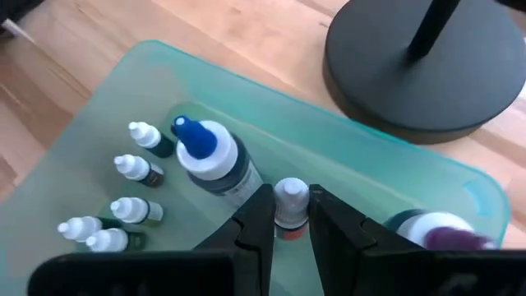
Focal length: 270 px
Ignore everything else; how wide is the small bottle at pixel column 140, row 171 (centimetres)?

The small bottle at pixel column 140, row 171: about 1.7 centimetres.

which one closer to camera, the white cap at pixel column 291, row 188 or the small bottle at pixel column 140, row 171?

The white cap, I think.

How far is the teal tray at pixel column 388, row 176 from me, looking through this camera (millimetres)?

The camera is 204 millimetres from the teal tray at pixel column 388, row 176.

